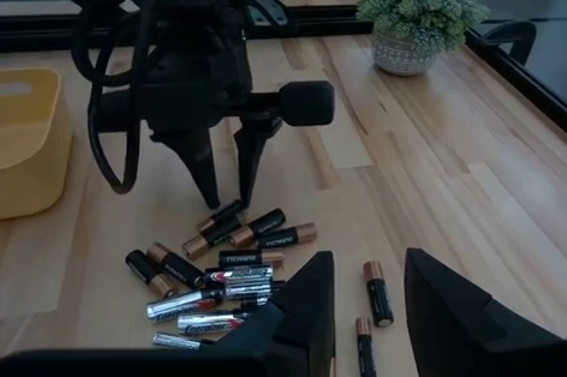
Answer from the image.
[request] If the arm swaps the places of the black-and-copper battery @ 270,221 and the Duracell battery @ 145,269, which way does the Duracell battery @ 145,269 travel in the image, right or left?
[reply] right
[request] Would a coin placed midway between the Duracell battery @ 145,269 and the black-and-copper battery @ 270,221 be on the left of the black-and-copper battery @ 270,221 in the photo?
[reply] yes
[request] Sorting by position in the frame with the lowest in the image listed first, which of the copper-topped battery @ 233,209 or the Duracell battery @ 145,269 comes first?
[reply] the Duracell battery
